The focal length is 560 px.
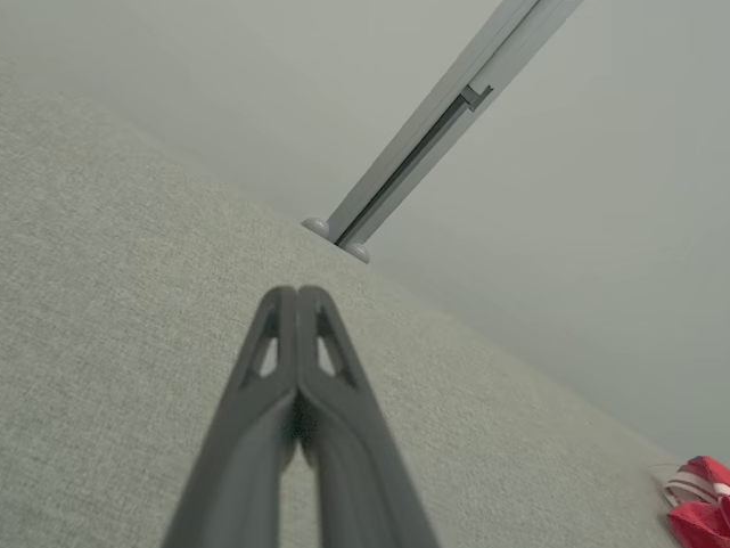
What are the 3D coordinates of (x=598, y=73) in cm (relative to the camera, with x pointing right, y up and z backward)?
(27.5, 23.8, -68.8)

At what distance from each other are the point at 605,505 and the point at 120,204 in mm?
378

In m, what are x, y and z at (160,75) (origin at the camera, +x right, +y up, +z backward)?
(-0.259, 0.251, -0.681)

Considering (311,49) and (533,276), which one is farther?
(533,276)

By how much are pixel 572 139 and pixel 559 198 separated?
0.08 metres

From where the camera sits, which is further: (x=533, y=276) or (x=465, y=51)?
(x=533, y=276)

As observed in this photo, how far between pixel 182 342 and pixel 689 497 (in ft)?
1.43

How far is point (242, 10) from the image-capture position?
64.2 centimetres

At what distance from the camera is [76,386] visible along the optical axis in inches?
8.17

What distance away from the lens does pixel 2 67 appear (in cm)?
35.1

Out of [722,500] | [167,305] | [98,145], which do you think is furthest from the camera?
[722,500]

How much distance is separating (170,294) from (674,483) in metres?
0.45

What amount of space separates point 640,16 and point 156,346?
0.66 metres

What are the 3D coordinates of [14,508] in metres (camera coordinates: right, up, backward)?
(-0.109, -0.074, -0.164)

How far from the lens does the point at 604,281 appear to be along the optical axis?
0.84 metres

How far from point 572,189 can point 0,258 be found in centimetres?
69.6

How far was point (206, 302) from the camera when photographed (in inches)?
11.48

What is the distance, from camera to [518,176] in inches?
29.86

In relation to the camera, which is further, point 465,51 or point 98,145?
point 465,51

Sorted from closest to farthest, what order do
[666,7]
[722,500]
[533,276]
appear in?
[722,500], [666,7], [533,276]

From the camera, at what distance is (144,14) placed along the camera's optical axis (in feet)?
2.11

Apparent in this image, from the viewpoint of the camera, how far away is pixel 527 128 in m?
0.72

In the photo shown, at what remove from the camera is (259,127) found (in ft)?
2.35
